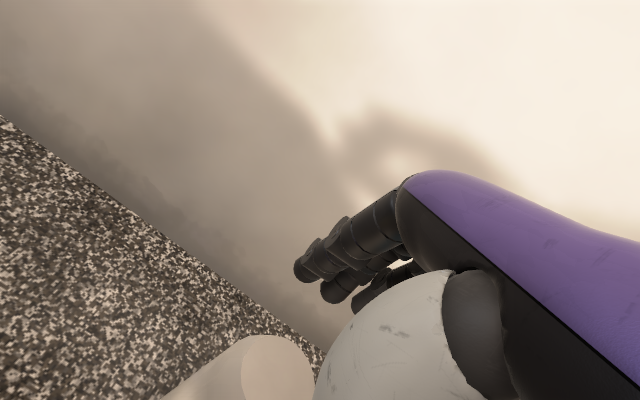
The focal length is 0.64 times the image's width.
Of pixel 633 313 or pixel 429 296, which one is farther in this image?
pixel 429 296

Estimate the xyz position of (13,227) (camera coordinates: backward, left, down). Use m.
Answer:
(-0.502, 0.369, 0.033)

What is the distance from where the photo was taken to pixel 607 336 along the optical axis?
0.278 feet

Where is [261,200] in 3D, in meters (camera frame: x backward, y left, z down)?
(-0.653, 0.092, 0.001)

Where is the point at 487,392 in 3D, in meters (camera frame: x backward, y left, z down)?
(-0.117, -0.047, 0.054)

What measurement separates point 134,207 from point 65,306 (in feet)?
0.921

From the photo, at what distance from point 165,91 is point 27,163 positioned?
20.4 centimetres

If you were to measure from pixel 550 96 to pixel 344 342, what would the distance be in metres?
0.431

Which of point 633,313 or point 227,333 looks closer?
point 633,313

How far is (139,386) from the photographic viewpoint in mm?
487

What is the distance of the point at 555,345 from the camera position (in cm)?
9.3

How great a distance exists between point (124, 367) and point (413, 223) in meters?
0.451

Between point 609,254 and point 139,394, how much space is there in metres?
0.518

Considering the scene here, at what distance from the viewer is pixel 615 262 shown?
0.097 m

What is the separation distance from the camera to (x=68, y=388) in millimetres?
445

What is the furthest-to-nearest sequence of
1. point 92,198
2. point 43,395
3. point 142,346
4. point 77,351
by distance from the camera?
point 92,198 > point 142,346 > point 77,351 > point 43,395

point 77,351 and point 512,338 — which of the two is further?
point 77,351

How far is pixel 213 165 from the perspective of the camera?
64.0 centimetres

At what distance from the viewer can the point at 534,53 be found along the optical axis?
0.437 m

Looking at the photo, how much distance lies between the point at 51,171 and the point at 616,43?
0.689 m

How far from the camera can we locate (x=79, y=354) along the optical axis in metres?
0.469

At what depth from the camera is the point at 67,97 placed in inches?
25.32

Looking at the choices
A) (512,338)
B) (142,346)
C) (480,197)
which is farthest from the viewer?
(142,346)
